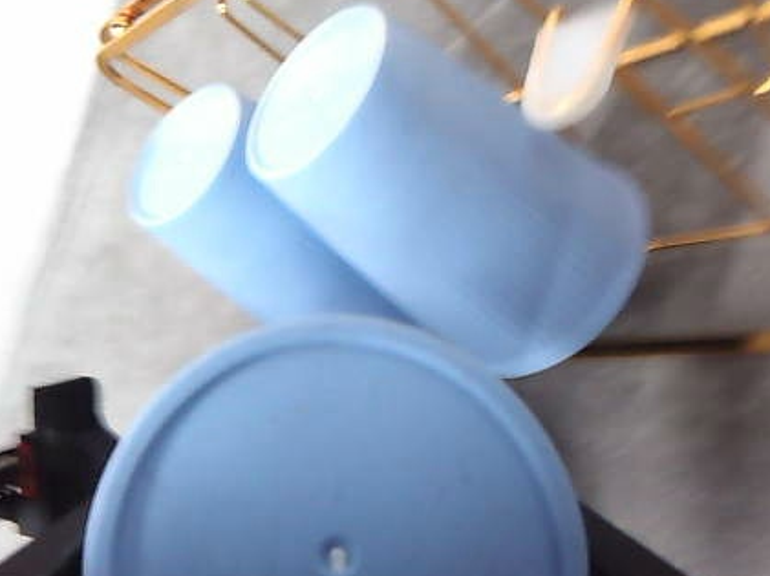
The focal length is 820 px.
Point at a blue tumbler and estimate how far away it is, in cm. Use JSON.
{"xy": [502, 238], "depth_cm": 23.1}
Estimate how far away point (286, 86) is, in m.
0.24
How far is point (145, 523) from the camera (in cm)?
9.2
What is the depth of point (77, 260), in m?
0.76
